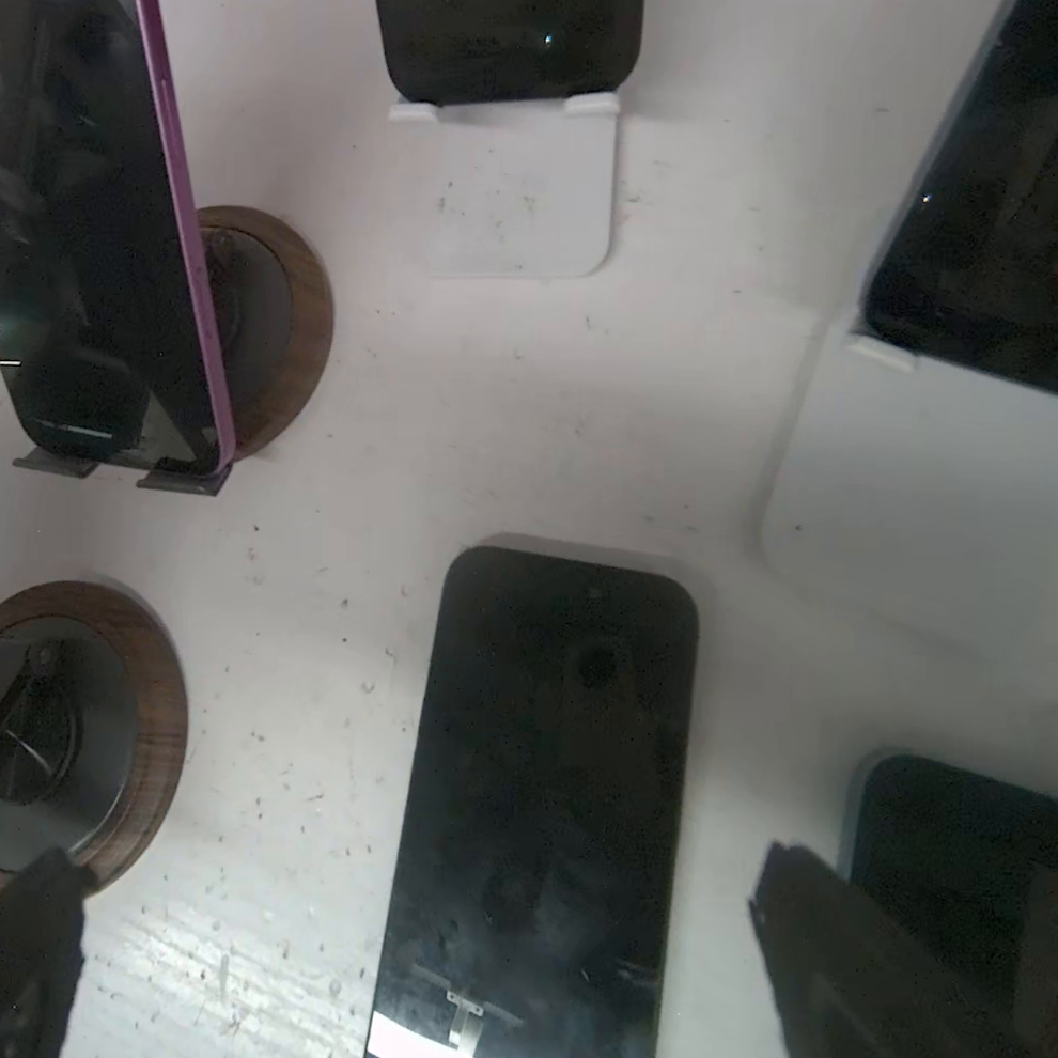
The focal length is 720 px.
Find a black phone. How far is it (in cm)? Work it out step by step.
Position in the image: (513, 1021)
Edge pixels: (402, 832), (672, 870)
Apparent size = √((672 − 402)² + (870 − 832)²) = 273 px
True size ≈ 7.2 cm
Distance from the camera = focal length × true size / apparent size = 720 × 7.2 / 273 = 19.0 cm
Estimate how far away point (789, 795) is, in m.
0.19
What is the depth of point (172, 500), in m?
0.25
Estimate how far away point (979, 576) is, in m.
0.19
